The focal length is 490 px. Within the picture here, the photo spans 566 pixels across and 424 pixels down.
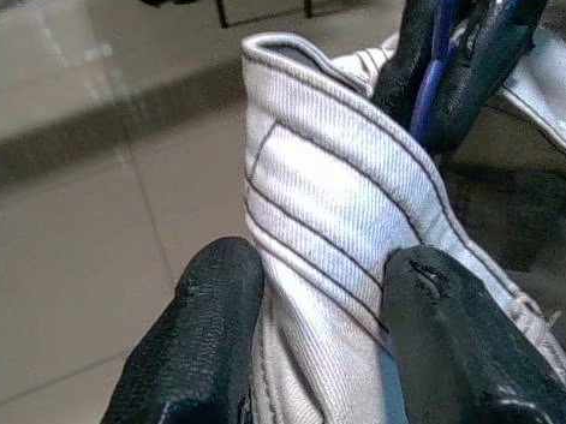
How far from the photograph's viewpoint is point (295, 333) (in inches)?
3.94

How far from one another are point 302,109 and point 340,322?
47 millimetres

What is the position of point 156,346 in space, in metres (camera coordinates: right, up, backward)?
(-0.017, -0.018, -0.066)

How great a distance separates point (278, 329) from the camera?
10.4 cm

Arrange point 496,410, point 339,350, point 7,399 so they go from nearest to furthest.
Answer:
point 496,410
point 339,350
point 7,399

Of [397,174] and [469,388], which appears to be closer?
[469,388]

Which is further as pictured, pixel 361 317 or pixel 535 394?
pixel 361 317

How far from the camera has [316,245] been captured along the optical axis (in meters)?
0.104

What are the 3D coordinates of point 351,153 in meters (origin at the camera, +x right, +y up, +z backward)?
(0.015, 0.013, -0.107)

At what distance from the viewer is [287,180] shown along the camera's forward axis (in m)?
0.109

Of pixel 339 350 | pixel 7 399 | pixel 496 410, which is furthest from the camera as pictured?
pixel 7 399

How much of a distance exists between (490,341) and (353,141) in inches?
2.14

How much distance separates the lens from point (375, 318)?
0.338ft

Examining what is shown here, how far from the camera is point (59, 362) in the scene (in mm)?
955

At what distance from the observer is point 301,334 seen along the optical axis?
0.100 m

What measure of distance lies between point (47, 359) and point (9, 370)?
0.261 ft

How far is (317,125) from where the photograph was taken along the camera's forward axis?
108mm

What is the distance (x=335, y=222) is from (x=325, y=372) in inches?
1.22

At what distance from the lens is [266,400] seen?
9.8 centimetres

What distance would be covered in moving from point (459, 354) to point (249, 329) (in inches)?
1.20

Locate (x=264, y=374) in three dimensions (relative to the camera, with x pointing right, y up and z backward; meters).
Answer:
(-0.004, -0.034, -0.101)

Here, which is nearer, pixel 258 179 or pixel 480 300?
pixel 480 300
